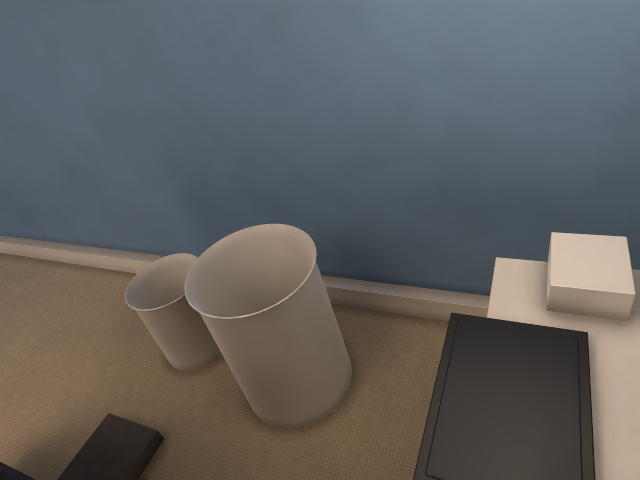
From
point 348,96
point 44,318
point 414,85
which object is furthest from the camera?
point 44,318

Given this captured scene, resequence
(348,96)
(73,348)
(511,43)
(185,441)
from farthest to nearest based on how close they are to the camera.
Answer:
(73,348), (185,441), (348,96), (511,43)

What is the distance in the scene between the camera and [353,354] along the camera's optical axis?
4.558 feet

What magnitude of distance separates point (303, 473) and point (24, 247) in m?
1.997

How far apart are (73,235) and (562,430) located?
2.198m

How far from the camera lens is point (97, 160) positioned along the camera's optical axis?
1.643 meters

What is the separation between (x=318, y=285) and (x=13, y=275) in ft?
6.454

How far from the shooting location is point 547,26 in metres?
0.828

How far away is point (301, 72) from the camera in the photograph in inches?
42.74

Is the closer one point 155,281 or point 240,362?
point 240,362

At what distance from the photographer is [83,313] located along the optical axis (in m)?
1.868

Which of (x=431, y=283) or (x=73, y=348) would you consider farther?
(x=73, y=348)

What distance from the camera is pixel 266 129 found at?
124.3 centimetres

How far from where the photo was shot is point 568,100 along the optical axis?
89.7cm

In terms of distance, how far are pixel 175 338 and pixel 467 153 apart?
40.69 inches

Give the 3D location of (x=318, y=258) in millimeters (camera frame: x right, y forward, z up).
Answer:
(-5, 1525, -65)

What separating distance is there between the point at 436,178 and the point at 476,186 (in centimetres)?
10.2

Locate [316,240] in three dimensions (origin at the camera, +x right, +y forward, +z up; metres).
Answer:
(-0.012, 1.468, -0.002)

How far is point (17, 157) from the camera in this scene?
1.843 meters

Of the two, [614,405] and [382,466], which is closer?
[614,405]

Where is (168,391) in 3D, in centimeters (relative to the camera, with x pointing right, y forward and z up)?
(-50.3, 144.2, -50.3)

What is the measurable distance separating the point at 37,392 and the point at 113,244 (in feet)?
2.281

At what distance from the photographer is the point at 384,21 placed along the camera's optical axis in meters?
0.934
